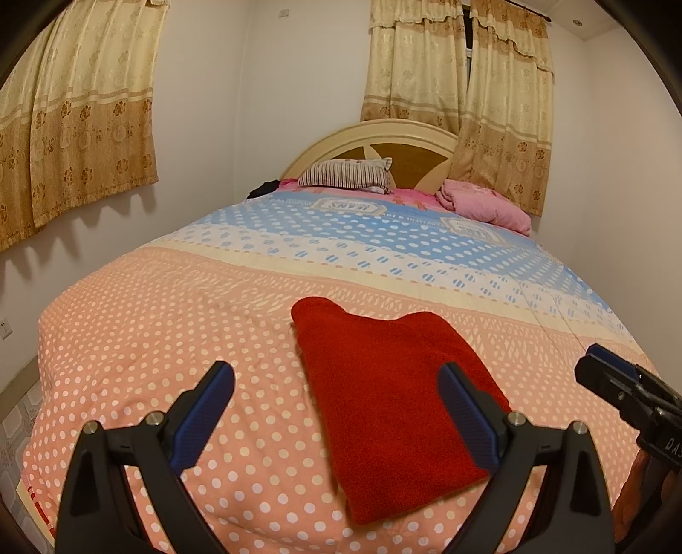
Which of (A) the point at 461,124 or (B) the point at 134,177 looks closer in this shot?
(B) the point at 134,177

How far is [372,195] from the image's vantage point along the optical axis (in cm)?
140.7

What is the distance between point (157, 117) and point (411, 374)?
5.927 feet

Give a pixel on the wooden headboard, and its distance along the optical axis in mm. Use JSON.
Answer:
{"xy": [409, 145], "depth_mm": 1566}

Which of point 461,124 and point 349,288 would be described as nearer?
point 349,288

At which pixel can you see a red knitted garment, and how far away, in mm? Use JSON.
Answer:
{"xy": [384, 392], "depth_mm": 224}

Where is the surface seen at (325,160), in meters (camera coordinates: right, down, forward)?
(-0.056, -0.983, 1.783)

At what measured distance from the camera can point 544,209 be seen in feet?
4.85

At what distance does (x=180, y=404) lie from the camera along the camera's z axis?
0.230 ft

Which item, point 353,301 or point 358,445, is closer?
point 358,445

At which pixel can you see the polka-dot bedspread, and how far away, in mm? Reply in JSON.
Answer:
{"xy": [179, 324], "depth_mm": 343}

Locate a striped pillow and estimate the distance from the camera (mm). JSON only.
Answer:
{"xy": [345, 176], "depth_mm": 1535}

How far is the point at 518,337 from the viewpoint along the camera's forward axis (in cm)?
37.8

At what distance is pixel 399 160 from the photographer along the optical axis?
1.64m

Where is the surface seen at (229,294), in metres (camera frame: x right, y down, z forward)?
(-0.179, 0.007, 0.424)

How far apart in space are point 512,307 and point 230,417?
0.56 metres

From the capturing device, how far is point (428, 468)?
15.6 centimetres

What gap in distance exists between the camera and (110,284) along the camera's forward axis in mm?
403

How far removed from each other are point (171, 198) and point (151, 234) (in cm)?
28.5

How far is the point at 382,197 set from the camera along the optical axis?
1.37m

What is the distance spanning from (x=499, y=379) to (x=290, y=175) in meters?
1.99
